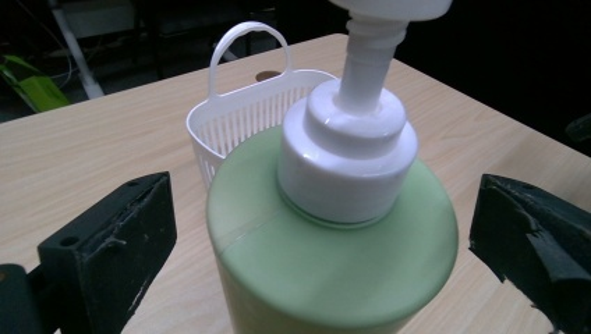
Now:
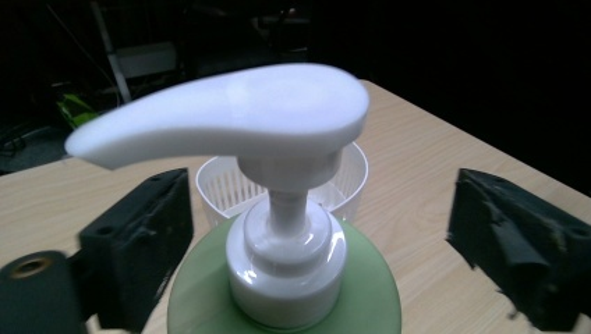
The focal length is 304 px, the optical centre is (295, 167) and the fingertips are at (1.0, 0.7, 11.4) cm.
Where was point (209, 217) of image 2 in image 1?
[203, 165]
